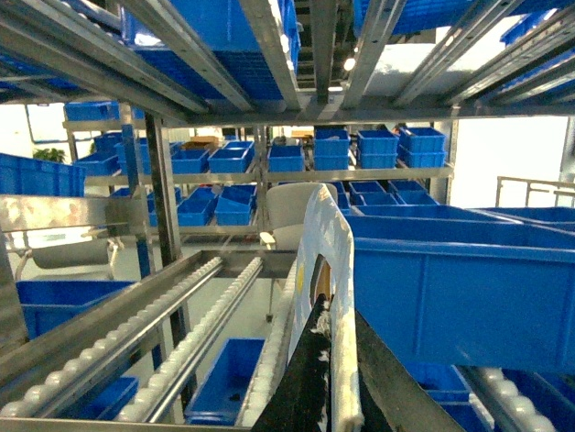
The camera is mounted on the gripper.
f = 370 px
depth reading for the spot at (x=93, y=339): 70.9 cm.
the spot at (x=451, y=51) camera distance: 64.2 cm.
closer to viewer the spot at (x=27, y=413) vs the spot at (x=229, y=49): The spot at (x=27, y=413).
